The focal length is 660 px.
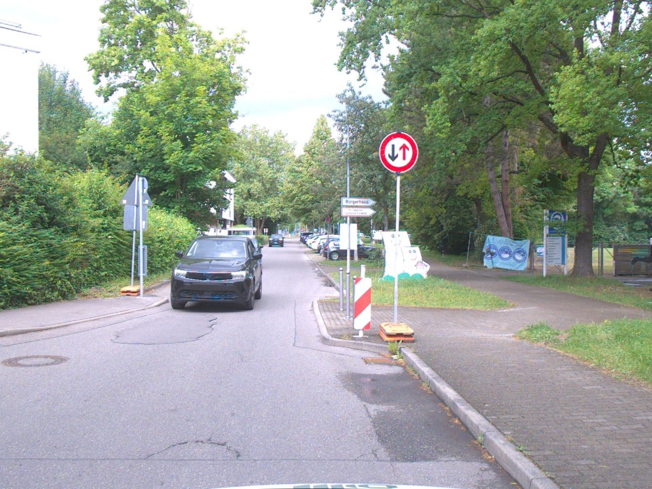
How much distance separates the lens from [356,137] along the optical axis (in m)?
27.6

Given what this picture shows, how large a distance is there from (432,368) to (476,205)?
121 ft

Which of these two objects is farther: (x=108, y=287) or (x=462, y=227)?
(x=462, y=227)

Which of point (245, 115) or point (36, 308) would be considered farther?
point (245, 115)

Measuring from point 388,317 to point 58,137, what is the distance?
24.8 metres

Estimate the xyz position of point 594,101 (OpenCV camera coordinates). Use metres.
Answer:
(6.70, -3.40, 16.56)

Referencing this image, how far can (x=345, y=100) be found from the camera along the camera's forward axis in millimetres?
27156

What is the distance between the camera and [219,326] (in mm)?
12186

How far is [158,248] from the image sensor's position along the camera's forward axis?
22.7m

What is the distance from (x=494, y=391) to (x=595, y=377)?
127 centimetres

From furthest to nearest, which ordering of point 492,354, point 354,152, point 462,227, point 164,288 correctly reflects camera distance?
point 462,227 → point 354,152 → point 164,288 → point 492,354

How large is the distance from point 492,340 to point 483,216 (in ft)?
113

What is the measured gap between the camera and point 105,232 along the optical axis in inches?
706

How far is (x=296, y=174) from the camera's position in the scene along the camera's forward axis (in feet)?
221

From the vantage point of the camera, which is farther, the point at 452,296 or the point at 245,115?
the point at 245,115

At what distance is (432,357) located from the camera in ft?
26.9

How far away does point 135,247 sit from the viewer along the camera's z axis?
16782 mm

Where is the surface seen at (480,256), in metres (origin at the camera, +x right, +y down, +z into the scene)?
(9.26, 0.68, 39.69)

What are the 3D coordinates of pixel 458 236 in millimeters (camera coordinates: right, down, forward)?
(9758, -536, 48888)

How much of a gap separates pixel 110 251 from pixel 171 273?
549cm

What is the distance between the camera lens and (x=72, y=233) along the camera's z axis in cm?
1546

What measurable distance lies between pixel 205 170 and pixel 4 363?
2419 centimetres

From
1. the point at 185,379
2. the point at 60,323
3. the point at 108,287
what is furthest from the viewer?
the point at 108,287
